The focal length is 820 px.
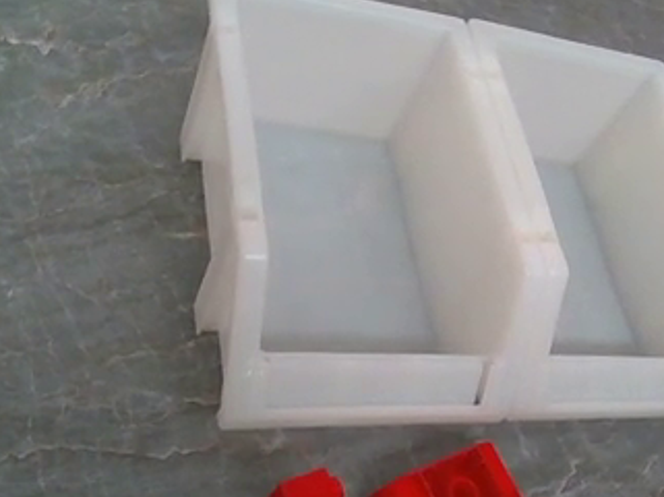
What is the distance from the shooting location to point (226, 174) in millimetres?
303

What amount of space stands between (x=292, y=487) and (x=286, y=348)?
0.078 m

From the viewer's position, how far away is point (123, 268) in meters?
0.345

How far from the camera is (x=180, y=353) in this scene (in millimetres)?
331

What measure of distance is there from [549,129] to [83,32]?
0.799 feet

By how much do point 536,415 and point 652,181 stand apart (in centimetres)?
15.7

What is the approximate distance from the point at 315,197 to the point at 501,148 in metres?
0.097

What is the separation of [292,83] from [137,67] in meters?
0.079

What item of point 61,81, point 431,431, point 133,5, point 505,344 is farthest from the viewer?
point 133,5

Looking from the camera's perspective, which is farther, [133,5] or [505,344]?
[133,5]

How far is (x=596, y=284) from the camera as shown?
43.2cm

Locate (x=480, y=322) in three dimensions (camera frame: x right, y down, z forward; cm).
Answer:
(6.3, 3.1, 33.8)

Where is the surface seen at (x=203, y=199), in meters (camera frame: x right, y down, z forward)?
(-0.058, -0.021, 0.380)

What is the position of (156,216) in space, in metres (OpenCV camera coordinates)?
(-0.076, -0.013, 0.366)

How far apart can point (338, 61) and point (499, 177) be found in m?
0.100

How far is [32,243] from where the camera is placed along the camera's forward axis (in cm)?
33.8

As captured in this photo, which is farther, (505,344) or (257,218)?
(505,344)

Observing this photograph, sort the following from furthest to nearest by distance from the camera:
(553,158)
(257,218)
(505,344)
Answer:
(553,158) > (505,344) > (257,218)

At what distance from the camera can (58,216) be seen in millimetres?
349

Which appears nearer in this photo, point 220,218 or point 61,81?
point 220,218

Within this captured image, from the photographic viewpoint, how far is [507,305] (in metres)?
0.320

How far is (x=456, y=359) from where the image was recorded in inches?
12.48

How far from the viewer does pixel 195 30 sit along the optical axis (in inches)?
17.37
